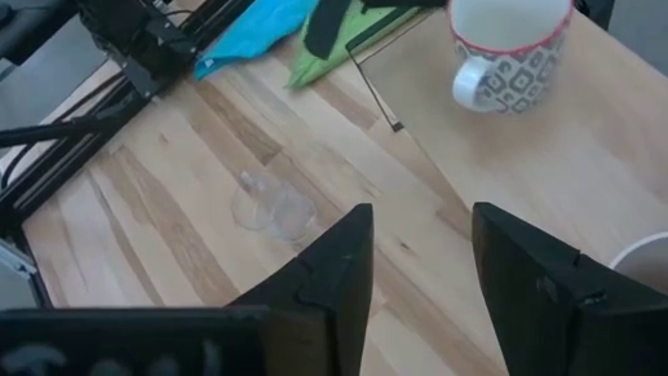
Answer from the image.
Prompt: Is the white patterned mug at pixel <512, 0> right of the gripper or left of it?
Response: right

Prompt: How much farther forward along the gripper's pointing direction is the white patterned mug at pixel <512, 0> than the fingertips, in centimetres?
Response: 23.9cm

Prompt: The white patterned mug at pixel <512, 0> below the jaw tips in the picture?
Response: no

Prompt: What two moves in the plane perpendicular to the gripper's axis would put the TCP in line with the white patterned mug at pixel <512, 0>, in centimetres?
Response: 8.6cm right; 4.8cm up

